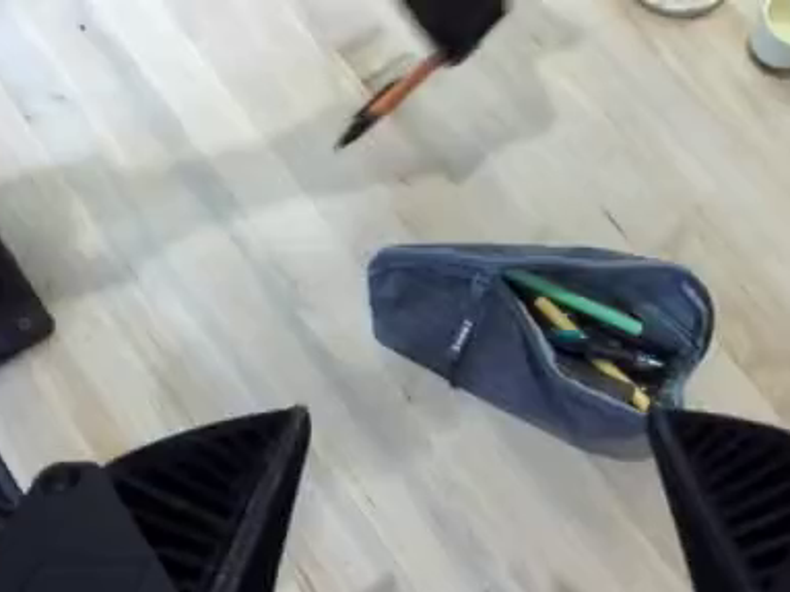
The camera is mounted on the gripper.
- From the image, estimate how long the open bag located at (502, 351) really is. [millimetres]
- around 227 mm
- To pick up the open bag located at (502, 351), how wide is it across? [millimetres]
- around 118 mm
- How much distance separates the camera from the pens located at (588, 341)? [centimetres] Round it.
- around 50 cm
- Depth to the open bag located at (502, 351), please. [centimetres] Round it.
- around 49 cm
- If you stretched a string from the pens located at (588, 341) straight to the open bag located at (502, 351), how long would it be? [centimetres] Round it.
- around 6 cm
